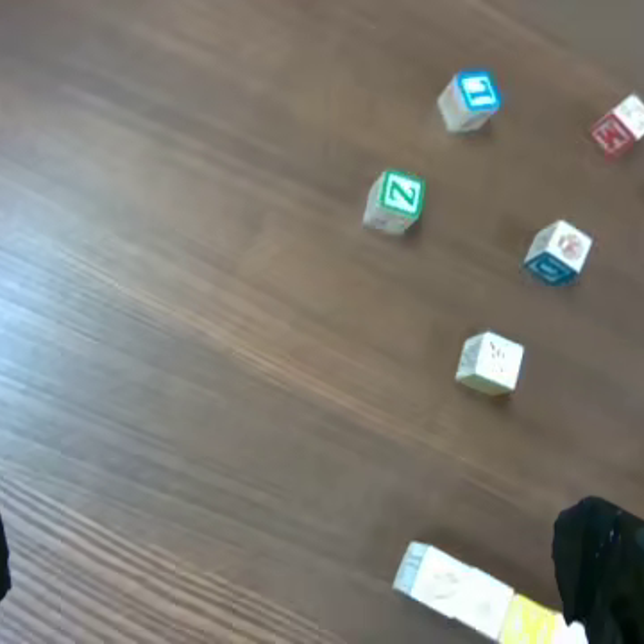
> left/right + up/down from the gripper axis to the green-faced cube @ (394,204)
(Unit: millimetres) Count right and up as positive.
[68, -27]
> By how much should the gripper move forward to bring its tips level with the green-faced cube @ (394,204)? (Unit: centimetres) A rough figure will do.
31
